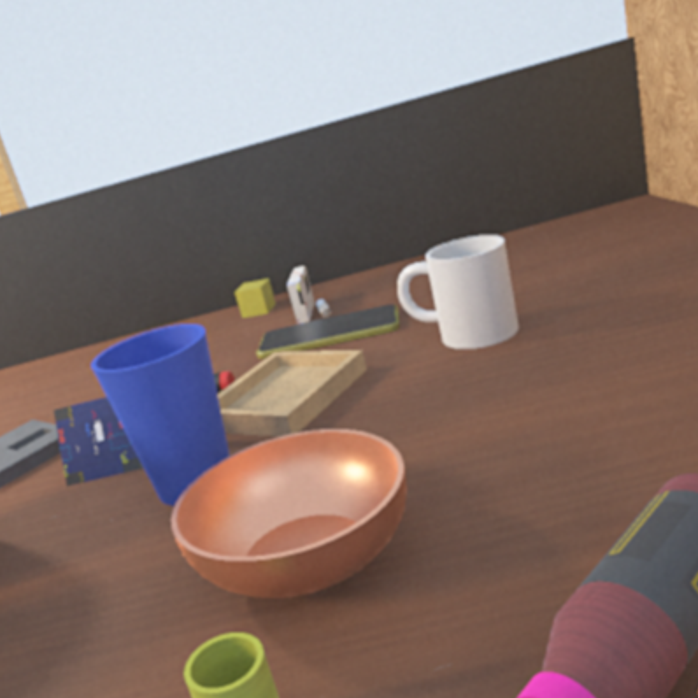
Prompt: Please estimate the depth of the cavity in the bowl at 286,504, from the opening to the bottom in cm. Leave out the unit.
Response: 4.3

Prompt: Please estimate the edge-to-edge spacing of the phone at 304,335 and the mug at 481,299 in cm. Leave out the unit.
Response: 3.7

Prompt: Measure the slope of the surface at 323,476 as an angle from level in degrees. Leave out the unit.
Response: 53

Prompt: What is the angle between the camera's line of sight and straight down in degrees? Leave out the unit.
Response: 70

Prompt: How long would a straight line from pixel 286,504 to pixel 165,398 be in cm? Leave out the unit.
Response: 10.5

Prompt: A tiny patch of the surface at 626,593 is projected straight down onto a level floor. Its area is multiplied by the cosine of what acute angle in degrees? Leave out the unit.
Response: 10

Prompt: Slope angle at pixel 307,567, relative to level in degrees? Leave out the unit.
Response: 81

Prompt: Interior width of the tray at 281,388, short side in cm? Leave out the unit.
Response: 8.3

